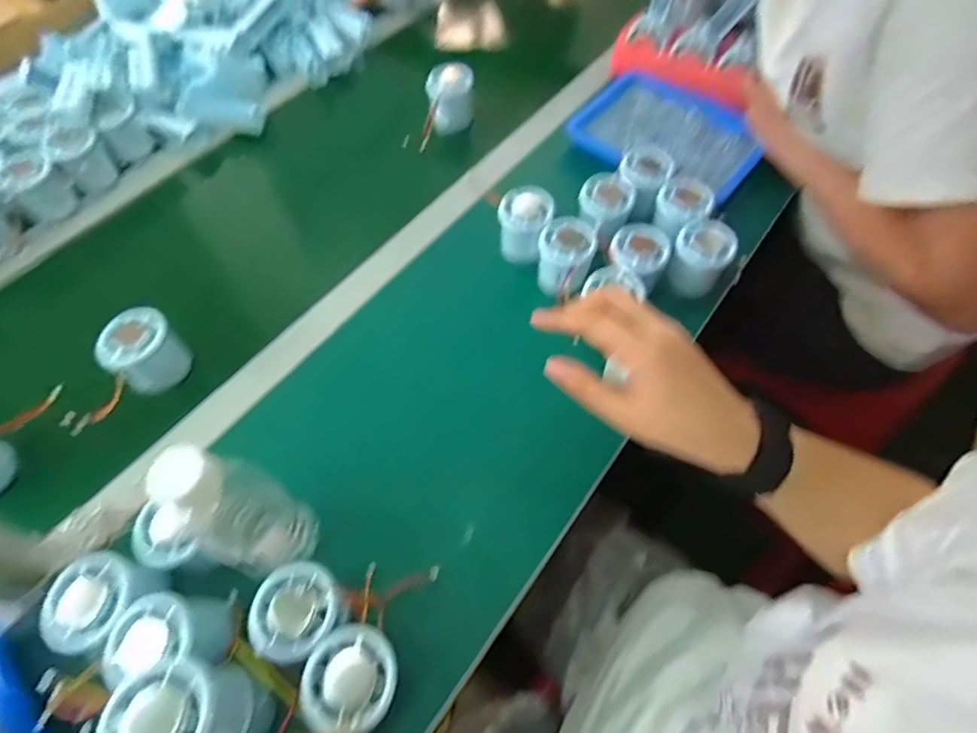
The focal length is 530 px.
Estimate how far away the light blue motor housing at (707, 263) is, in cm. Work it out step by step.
Edge pixels: (702, 218), (701, 297)
Real span ≈ 8.2 cm
Apparent span = √((702 - 701)² + (297 - 218)²) = 79 px
Distance from the camera = focal length × real span / apparent span = 530 × 8.2 / 79 = 55.0 cm
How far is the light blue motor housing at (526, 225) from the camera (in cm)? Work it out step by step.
Edge pixels: (526, 186), (526, 265)
Real span ≈ 8.6 cm
Apparent span = 265 - 186 = 79 px
Distance from the camera = focal length × real span / apparent span = 530 × 8.6 / 79 = 57.7 cm
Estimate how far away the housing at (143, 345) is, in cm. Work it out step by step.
Edge pixels: (114, 317), (168, 390)
Real span ≈ 8.5 cm
Apparent span = √((168 - 114)² + (390 - 317)²) = 91 px
Distance from the camera = focal length × real span / apparent span = 530 × 8.5 / 91 = 49.5 cm
